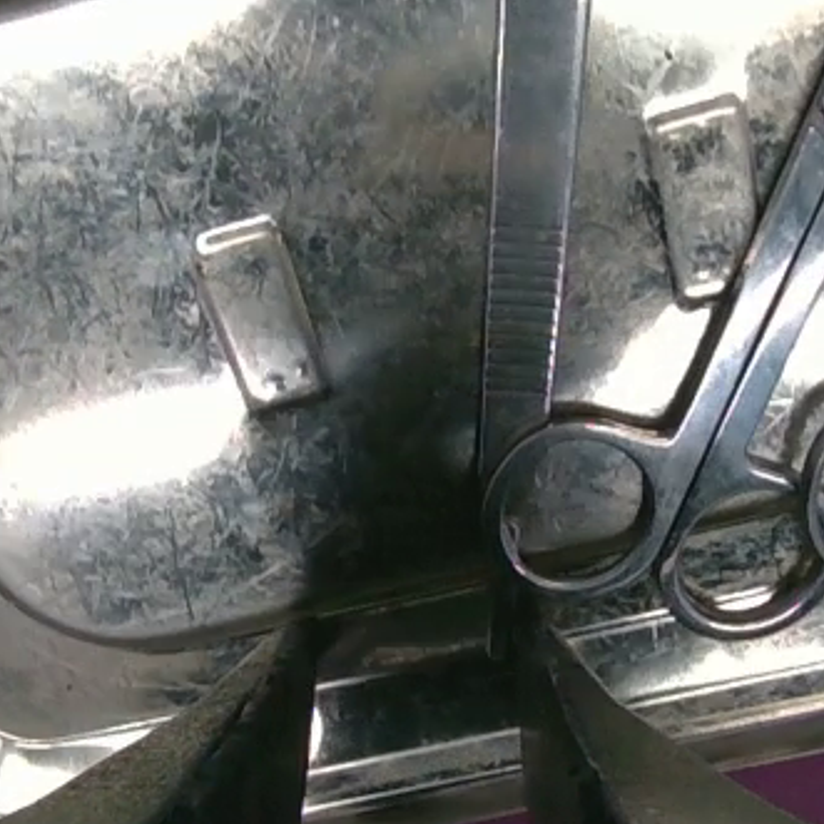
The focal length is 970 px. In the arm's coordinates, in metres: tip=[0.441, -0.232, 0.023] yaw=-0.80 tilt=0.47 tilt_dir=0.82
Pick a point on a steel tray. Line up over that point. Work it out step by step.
Steel tray: pixel (75, 180)
Going straight down, the gripper lands at: (418, 630)
Offset right in the image ≈ -0.043 m
Offset up in the image ≈ 0.067 m
Image right, in the arm's axes = (cos(yaw), sin(yaw)) = (cos(-0.80), sin(-0.80)) = (0.697, -0.717)
Image up, in the arm's axes = (-sin(yaw), cos(yaw)) = (0.717, 0.697)
Move = offset right × image right + offset up × image up = -0.043 × (0.697, -0.717) + 0.067 × (0.717, 0.697) = (0.018, 0.078) m
New position = tip + move = (0.441, -0.232) + (0.018, 0.078) = (0.459, -0.154) m
Distance to move = √(0.018² + 0.078²) = 0.080 m
Lined up to begin with (within 0.02 m)? 0.080 ≥ 0.02, so no
